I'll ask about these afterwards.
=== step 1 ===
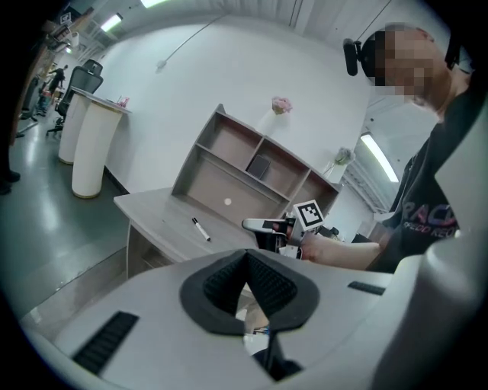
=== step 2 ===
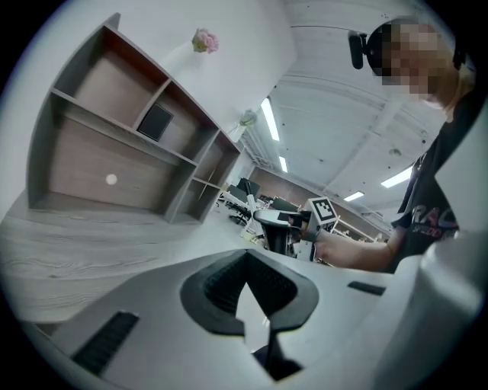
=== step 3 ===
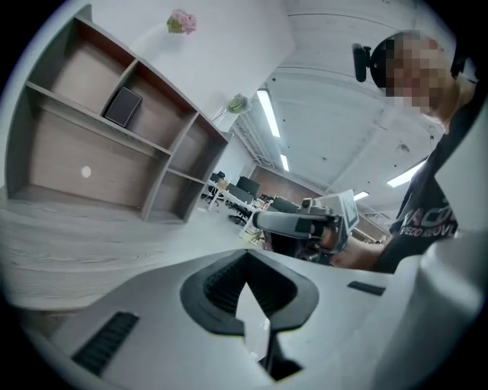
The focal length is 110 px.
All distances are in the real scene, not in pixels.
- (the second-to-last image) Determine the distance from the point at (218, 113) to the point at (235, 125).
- approximately 5.4 inches
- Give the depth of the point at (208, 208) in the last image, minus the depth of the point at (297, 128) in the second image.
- 37.4 inches
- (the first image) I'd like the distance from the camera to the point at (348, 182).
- approximately 97.2 inches
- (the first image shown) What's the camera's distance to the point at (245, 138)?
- approximately 21.6 inches
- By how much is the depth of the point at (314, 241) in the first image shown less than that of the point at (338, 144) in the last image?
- 54.1 inches
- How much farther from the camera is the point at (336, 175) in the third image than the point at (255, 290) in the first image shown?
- 97.0 inches
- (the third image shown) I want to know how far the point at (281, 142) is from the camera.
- approximately 103.0 inches
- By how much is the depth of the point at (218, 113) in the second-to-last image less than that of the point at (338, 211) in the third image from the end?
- 91.5 inches
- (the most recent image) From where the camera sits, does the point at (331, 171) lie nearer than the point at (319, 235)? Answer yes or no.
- no
